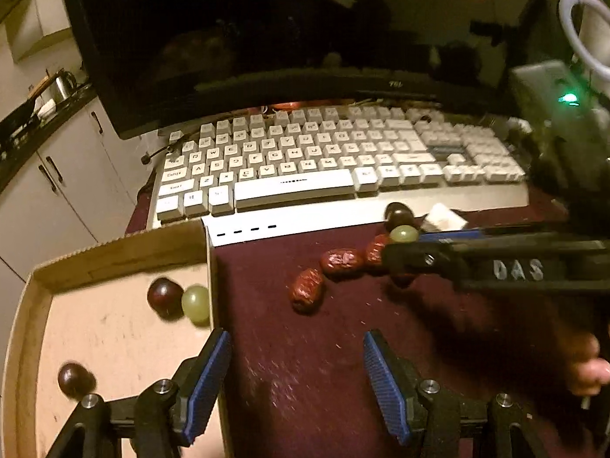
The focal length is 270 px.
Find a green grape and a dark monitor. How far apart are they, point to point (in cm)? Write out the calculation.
Green grape: pixel (196, 303), depth ~ 16.5 cm
Dark monitor: pixel (278, 33), depth ~ 20.5 cm
Offset across the image ~ 26.9 cm
Depth offset = 20.5 - 16.5 = 4.0 cm
Straight-line distance = sqrt(offset across the image**2 + depth offset**2) = sqrt(26.9**2 + 4.0**2) = 27.2 cm
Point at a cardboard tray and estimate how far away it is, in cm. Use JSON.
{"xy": [123, 247], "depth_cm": 18.0}
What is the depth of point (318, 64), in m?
0.244
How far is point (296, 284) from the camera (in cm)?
17.5
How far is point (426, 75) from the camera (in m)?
0.257
